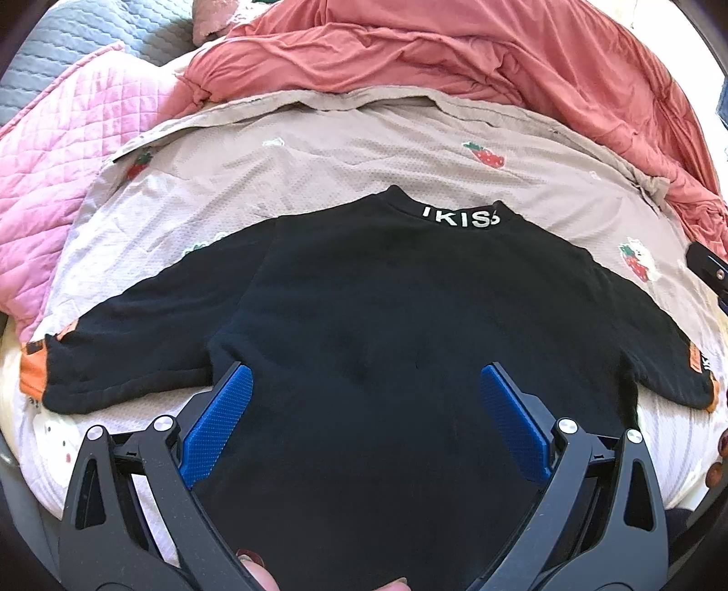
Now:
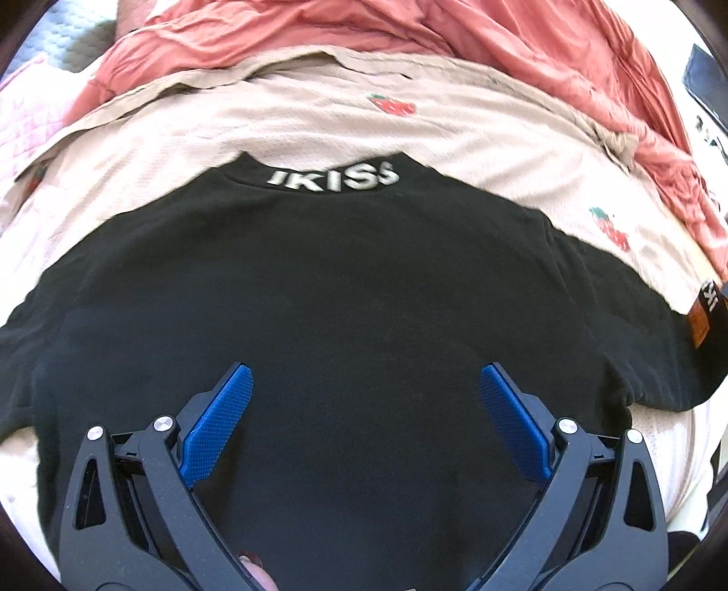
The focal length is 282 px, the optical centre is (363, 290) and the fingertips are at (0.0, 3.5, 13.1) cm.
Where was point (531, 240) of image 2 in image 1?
[578, 269]
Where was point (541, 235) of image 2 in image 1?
[585, 266]
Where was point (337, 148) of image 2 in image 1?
[456, 191]
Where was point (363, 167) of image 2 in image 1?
[482, 213]
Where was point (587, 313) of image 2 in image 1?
[611, 323]
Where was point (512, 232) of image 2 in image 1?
[565, 263]
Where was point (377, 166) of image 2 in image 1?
[491, 212]
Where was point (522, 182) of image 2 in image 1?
[575, 225]
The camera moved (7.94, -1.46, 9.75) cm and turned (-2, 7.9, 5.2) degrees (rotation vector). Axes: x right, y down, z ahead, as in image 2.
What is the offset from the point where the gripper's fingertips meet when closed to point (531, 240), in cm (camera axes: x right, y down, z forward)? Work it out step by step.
In image 1: (578, 269)
Lens distortion: too large to triangulate
Depth ≈ 18.2 cm
Right of the camera ≈ 12.7 cm
Down from the camera ≈ -3.8 cm
Offset = (right, down, depth) - fingertips = (12.7, -3.8, 18.2) - (0.0, 3.5, 13.1) = (12.7, -7.3, 5.1) cm
Between the fingers? no
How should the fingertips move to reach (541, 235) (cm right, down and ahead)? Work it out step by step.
In image 1: (585, 266)
Lens distortion: too large to triangulate
Depth ≈ 18.6 cm
Right of the camera ≈ 14.0 cm
Down from the camera ≈ -4.3 cm
Offset = (right, down, depth) - fingertips = (14.0, -4.3, 18.6) - (0.0, 3.5, 13.1) = (14.0, -7.8, 5.5) cm
Between the fingers? no
